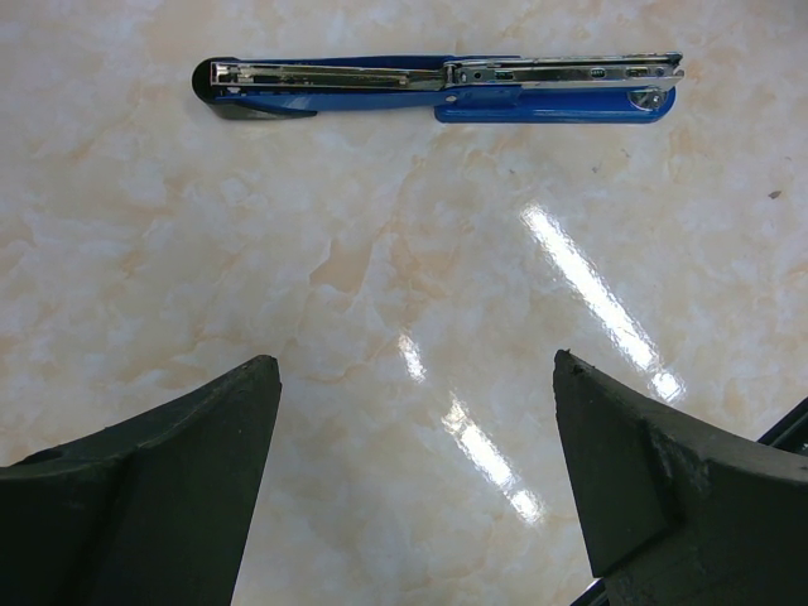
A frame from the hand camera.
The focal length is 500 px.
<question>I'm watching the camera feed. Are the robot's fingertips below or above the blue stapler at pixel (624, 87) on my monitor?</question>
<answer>The robot's fingertips appear below the blue stapler at pixel (624, 87) in the picture.</answer>
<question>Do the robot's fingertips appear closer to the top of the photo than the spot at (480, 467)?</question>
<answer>Yes.</answer>
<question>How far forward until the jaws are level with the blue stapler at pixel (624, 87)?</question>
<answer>20.6 centimeters along the approach axis.</answer>
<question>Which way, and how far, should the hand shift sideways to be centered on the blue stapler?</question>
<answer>It's 12.5 centimeters to the right.</answer>
